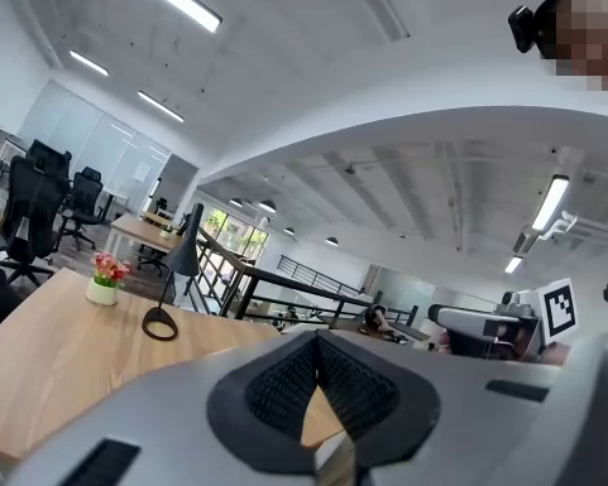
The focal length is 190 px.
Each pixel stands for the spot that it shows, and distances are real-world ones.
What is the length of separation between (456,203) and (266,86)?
4007 millimetres

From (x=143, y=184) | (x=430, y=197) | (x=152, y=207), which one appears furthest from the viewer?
(x=152, y=207)

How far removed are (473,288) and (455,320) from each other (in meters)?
5.874

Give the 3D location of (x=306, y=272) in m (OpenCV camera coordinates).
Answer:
(0.084, 1.001, 6.493)

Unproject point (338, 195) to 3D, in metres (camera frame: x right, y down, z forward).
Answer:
(0.928, -1.309, 5.032)

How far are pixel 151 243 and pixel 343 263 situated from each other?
5.443m

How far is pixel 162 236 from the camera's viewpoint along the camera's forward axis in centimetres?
201.8

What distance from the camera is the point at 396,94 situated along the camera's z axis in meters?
0.966

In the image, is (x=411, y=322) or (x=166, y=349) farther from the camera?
(x=411, y=322)

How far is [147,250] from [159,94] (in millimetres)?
3779

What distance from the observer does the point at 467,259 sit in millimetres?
4302

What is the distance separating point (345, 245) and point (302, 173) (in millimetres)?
2896

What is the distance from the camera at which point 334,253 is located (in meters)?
6.455

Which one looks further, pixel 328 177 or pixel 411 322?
pixel 411 322

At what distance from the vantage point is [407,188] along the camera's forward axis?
3429 millimetres

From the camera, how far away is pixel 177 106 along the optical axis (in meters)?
3.588

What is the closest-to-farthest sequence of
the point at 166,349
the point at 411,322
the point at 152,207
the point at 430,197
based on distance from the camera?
the point at 166,349 → the point at 430,197 → the point at 152,207 → the point at 411,322

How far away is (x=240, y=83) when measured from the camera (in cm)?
271.2

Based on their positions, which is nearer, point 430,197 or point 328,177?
point 430,197

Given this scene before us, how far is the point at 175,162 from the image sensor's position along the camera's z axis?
169.83 inches

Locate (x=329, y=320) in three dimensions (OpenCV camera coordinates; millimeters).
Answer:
(304, 947, 2241)

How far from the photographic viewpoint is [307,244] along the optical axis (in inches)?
266.63

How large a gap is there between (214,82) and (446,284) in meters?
7.376
